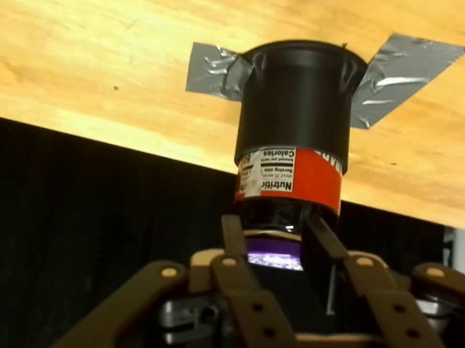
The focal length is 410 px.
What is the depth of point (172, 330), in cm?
11.7
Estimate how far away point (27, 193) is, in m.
0.645
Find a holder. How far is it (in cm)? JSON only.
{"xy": [297, 112], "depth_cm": 26.6}
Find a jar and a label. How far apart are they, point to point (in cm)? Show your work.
Jar: pixel (286, 207), depth ≈ 25.3 cm
Label: pixel (319, 176), depth ≈ 26.0 cm
Difference in the image plane ≈ 3.0 cm
Depth difference = 26.0 − 25.3 = 0.7 cm
Straight-line distance = √(difference in the image plane² + depth difference²) = √(3.0² + 0.7²) = 3.1 cm
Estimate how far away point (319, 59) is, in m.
0.267
